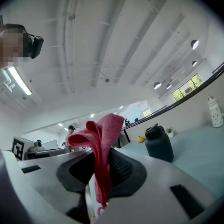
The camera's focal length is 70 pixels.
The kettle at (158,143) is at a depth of 0.26 meters.
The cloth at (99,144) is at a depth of 0.09 meters.
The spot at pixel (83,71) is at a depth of 2.32 meters.
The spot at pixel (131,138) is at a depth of 1.08 meters.
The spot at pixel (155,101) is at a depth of 5.50 meters.
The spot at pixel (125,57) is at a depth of 2.68 meters.
